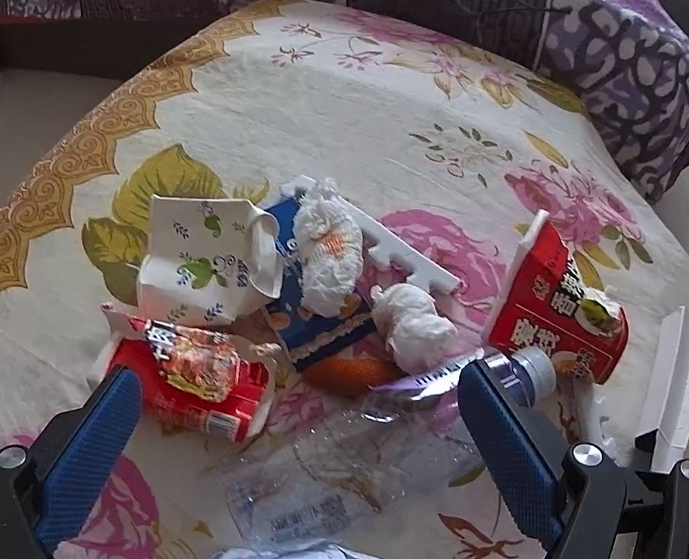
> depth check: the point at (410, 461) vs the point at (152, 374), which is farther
The point at (410, 461).
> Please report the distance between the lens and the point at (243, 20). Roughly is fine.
444 mm.
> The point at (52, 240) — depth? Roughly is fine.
261 mm.
